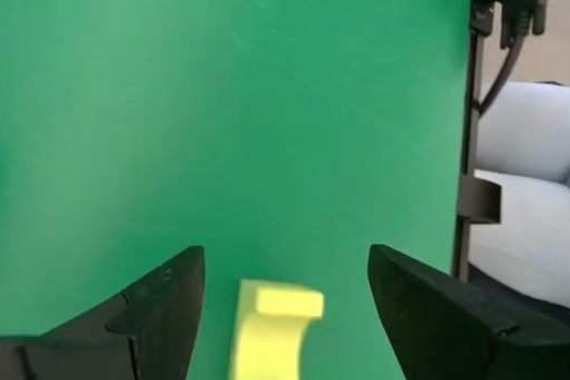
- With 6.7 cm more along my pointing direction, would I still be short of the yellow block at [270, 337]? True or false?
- False.
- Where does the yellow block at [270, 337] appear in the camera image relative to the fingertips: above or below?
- Below.
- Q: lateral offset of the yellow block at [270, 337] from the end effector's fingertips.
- Left: 0.3 cm.
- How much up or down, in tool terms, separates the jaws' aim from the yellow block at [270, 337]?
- Down: 5.0 cm.
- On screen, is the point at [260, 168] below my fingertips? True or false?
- False.
